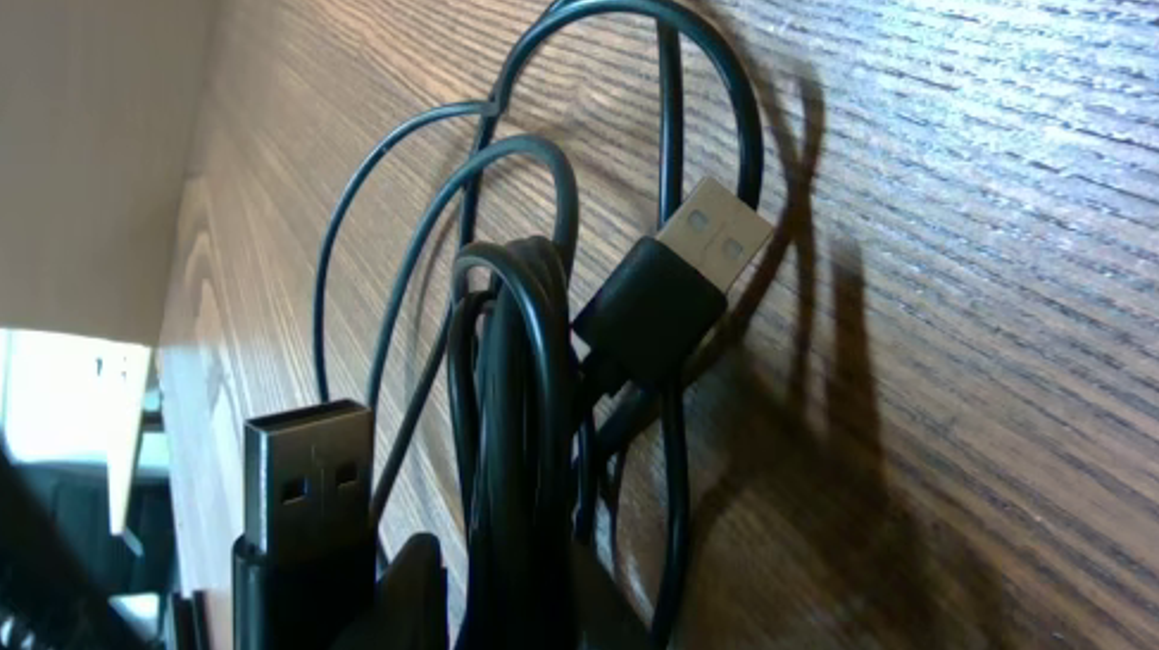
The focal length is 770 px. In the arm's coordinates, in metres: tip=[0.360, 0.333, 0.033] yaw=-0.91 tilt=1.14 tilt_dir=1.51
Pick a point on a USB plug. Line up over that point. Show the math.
USB plug: at (653, 313)
Going straight down, the gripper lands at: (497, 569)
Gap right in the picture ~ 0.011 m
Gap up in the picture ~ 0.032 m
Picture right, in the arm's axes = (cos(yaw), sin(yaw)) = (cos(-0.91), sin(-0.91)) = (0.614, -0.790)
Picture up, in the arm's axes = (-sin(yaw), cos(yaw)) = (0.790, 0.614)
Move = gap right * picture right + gap up * picture up = 0.011 * (0.614, -0.790) + 0.032 * (0.790, 0.614) = (0.032, 0.011) m
Target = tip + move = (0.360, 0.333) + (0.032, 0.011) = (0.392, 0.344) m
Length of the move = sqrt(0.032**2 + 0.011**2) = 0.034 m
Lined up before moving (within 0.02 m)? 0.034 >= 0.02, so no
